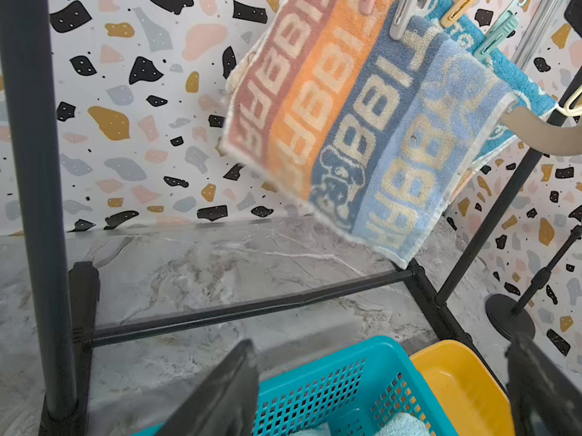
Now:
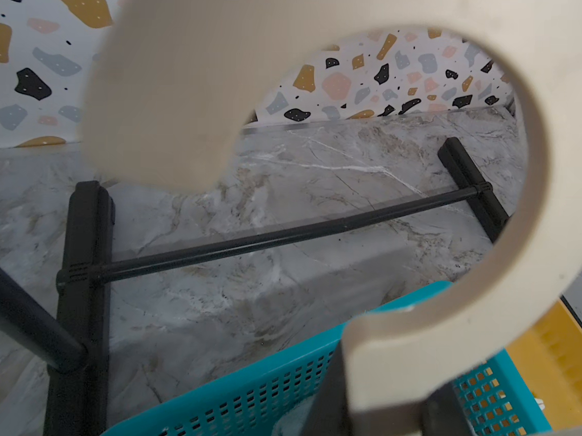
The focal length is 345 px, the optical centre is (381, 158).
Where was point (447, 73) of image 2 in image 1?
hidden
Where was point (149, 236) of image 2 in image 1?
[128, 312]
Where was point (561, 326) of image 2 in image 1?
[480, 379]
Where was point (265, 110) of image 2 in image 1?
[235, 207]
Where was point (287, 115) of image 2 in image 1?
[253, 211]
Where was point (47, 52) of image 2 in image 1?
[70, 157]
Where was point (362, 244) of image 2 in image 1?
[316, 318]
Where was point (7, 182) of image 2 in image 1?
[1, 265]
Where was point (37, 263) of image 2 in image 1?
[27, 333]
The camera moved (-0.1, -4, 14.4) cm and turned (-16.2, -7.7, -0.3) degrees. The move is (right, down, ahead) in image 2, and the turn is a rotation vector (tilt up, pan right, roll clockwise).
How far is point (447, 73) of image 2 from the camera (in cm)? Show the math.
In image 1: hidden, so can't triangulate
Depth by eye ≈ 70.0 cm
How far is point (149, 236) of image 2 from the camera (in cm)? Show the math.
In image 1: (128, 312)
Lens distortion: small, but non-square pixels can throw off triangulation
Depth by eye ≈ 42.7 cm
